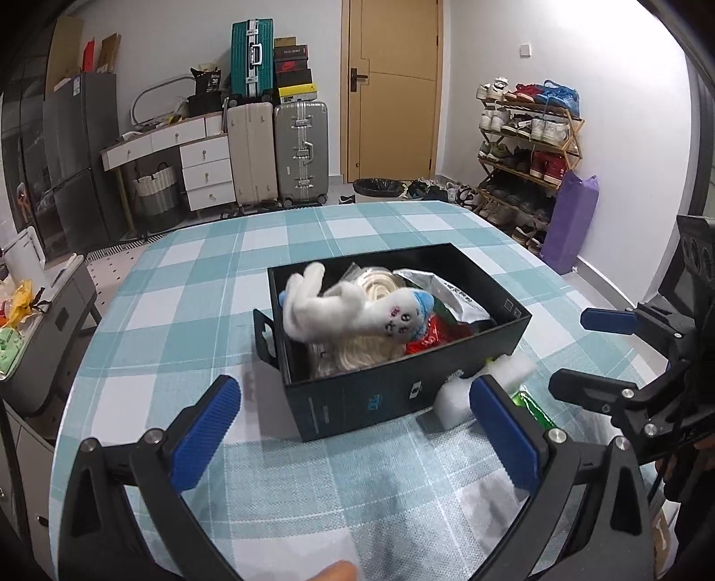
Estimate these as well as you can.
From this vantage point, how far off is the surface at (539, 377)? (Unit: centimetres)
21.3 cm
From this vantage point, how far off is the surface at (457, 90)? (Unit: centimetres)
178.5 cm
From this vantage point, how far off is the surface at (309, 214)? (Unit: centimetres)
51.1 cm
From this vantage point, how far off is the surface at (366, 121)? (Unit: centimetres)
198.4 cm
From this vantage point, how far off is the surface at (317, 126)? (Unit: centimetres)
149.7 cm
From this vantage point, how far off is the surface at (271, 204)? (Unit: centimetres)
176.5 cm
